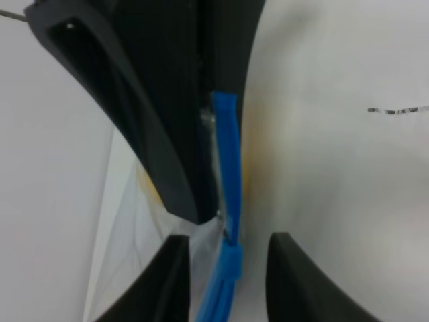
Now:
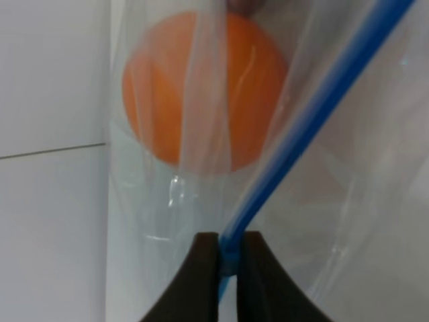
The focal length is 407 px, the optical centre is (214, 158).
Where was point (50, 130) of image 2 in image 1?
out of view
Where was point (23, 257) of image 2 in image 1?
out of view
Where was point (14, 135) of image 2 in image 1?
out of view
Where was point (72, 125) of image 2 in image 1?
out of view
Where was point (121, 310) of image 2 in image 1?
out of view
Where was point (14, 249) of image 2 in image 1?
out of view
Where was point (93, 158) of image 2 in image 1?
out of view
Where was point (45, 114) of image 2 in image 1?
out of view
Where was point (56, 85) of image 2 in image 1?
out of view
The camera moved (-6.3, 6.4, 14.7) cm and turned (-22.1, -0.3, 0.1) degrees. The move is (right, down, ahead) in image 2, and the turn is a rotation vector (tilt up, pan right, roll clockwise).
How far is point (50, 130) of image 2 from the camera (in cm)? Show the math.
Match in image 1: out of view, so can't triangulate
Depth by eye ~ 34.1 cm
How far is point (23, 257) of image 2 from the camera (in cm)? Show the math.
Match in image 1: out of view, so can't triangulate
Depth by eye ~ 38.2 cm
